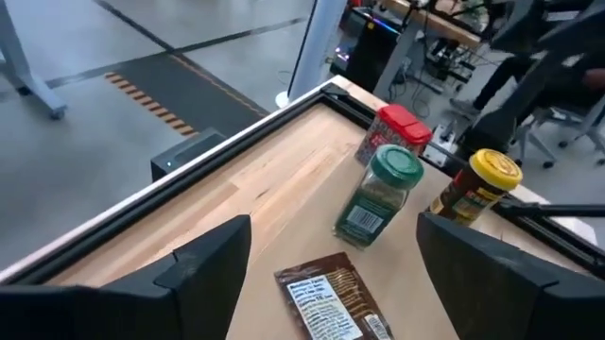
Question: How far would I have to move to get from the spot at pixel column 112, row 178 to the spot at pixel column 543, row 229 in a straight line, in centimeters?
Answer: Around 157.2 centimeters

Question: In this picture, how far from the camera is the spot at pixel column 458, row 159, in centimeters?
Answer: Around 68.3 centimeters

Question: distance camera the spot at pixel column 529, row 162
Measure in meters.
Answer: Around 2.710 meters

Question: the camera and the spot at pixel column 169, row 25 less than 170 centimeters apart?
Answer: No

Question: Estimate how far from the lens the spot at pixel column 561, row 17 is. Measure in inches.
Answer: Around 12.5 inches

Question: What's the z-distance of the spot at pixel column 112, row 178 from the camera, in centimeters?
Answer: Around 137.6 centimeters

